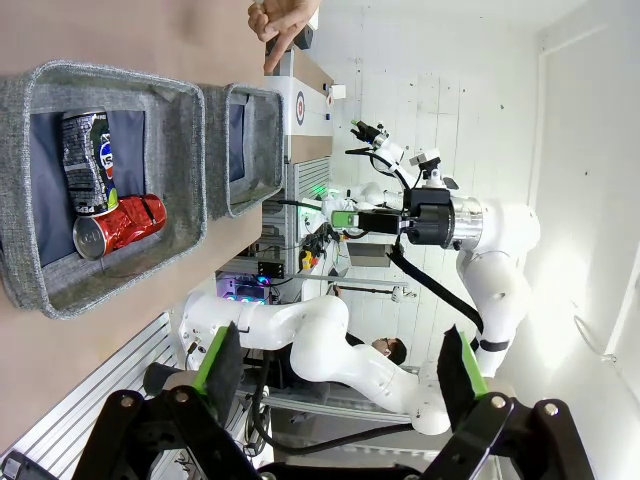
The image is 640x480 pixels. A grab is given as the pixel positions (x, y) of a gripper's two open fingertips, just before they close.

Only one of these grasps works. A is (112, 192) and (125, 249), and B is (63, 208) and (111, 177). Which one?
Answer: B

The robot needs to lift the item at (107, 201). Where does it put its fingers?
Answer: [[59, 193], [114, 173]]

